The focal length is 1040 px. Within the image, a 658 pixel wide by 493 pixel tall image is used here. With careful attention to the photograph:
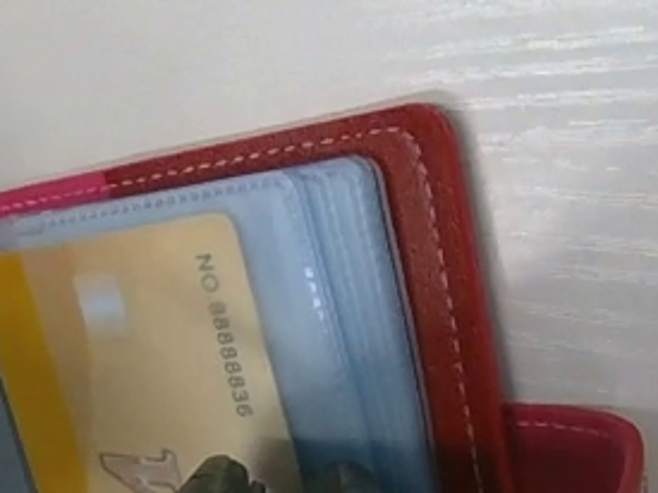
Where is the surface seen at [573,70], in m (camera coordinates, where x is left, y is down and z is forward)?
(-0.029, -0.020, 0.125)

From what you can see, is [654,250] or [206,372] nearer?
[654,250]

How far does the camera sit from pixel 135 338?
0.531 feet

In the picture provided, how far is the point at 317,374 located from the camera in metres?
0.14

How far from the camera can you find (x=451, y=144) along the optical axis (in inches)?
5.27

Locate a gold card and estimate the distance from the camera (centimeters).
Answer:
[111, 388], 16.6 centimeters

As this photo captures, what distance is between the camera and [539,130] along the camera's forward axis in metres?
0.13

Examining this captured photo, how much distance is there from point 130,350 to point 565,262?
70mm

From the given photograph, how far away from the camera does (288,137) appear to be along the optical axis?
5.77 inches

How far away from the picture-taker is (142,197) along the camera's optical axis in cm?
15.7

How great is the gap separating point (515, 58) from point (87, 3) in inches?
2.76

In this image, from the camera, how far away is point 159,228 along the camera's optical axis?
0.509 ft

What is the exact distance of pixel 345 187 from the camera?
13.8 centimetres

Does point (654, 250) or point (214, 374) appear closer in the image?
point (654, 250)

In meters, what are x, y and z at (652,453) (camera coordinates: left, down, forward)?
(-0.041, 0.026, 0.130)

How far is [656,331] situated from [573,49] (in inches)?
1.39
